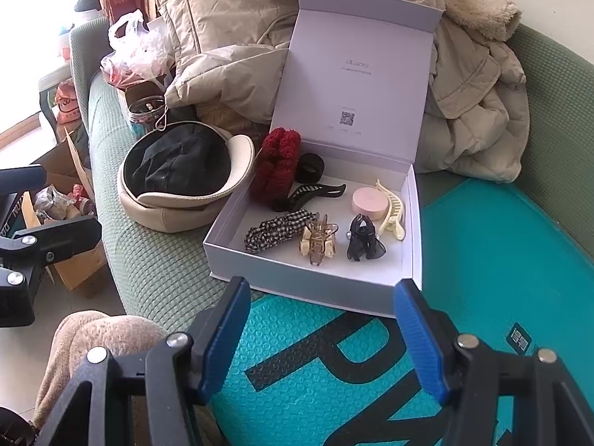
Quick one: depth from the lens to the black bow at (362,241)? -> 0.350m
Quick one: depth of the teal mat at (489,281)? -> 0.348m
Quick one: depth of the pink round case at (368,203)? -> 0.398m
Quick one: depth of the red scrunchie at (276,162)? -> 0.384m
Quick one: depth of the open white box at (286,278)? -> 0.282m
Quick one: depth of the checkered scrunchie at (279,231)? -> 0.336m
